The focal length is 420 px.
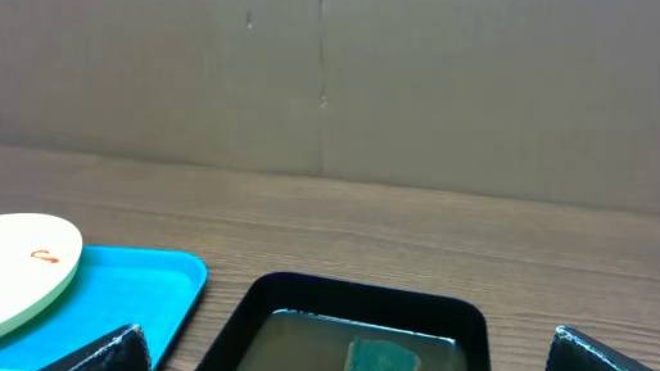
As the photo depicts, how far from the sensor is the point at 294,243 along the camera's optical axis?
0.482 m

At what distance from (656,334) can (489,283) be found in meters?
0.145

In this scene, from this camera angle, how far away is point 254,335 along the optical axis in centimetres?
34.2

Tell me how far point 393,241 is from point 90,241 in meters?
0.347

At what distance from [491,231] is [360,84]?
263 mm

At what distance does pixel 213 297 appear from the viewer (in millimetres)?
395

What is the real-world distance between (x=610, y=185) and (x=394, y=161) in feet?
0.978

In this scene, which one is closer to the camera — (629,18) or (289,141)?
(629,18)

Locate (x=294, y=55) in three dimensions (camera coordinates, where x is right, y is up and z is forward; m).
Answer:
(-0.048, 0.180, 0.584)

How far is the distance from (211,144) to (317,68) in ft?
0.720

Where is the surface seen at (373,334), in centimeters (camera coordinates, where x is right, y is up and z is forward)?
(3.6, -12.5, 34.4)

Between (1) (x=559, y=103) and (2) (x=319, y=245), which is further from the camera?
(1) (x=559, y=103)

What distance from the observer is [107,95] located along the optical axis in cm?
68.4

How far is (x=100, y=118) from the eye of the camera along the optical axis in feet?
2.318

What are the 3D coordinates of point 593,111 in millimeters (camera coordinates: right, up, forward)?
(340, 96, 521)

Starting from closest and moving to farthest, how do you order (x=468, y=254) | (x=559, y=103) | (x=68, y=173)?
1. (x=468, y=254)
2. (x=559, y=103)
3. (x=68, y=173)

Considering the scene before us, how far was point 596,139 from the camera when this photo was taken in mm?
535

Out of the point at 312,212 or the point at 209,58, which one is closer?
the point at 312,212

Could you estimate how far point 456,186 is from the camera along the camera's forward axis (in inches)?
24.00

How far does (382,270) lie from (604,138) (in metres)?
0.354

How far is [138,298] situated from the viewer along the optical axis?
38.8cm

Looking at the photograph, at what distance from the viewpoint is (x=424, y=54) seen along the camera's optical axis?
21.37 inches

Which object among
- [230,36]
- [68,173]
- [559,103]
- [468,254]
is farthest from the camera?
[68,173]
